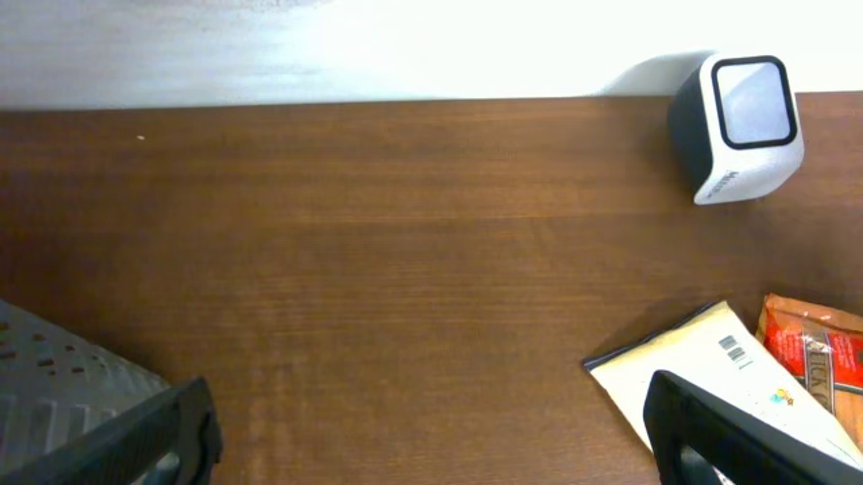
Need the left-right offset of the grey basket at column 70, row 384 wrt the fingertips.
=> left 182 mm
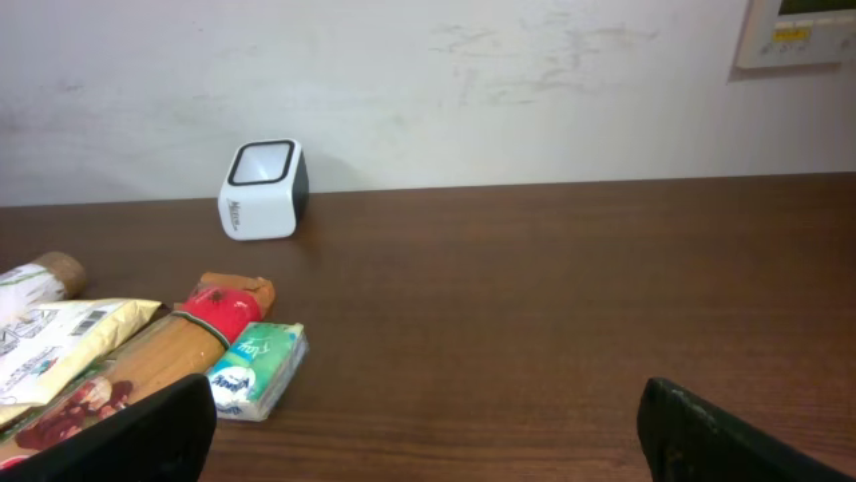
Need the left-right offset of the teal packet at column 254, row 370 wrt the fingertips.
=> left 120 mm
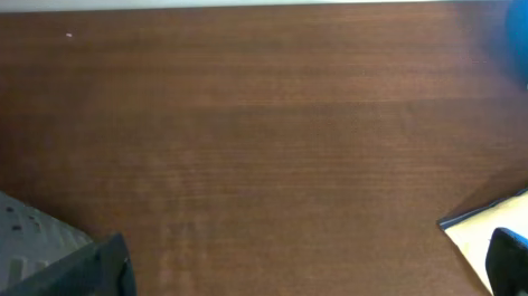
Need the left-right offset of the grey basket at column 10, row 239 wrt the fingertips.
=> left 181 mm
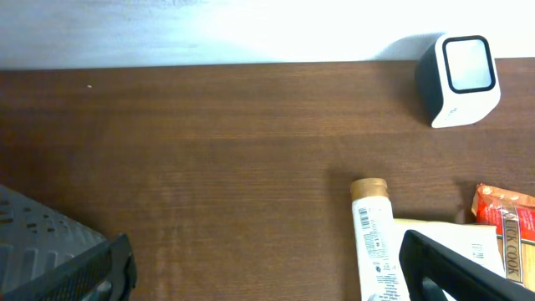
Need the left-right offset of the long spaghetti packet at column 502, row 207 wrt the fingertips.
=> right 316 mm
